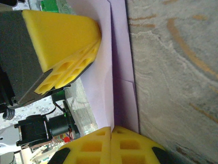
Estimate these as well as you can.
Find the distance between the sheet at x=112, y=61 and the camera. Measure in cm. 8.4
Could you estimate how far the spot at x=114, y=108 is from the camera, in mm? 96
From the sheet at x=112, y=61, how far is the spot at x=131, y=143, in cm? 4.9
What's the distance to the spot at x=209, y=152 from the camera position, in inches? 1.7
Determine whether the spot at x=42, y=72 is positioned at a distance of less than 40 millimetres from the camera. No
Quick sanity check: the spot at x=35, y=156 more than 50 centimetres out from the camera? Yes
